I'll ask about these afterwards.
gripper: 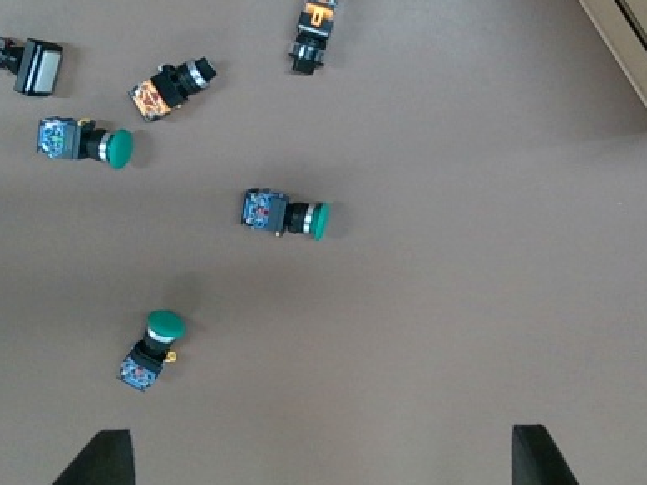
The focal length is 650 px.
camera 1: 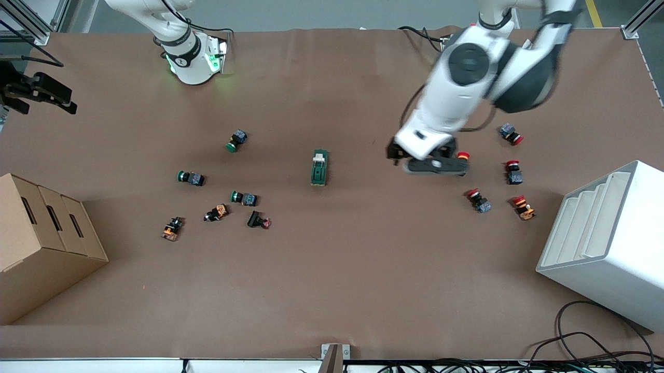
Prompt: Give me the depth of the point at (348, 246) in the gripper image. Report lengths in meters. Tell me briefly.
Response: 0.641 m.

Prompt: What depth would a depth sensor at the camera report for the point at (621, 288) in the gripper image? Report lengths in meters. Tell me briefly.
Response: It's 0.635 m away.

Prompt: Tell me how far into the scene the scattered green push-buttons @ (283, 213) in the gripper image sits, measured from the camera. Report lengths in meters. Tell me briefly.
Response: Maybe 0.610 m.

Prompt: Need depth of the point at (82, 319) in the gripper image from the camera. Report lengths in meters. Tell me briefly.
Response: Around 0.677 m.

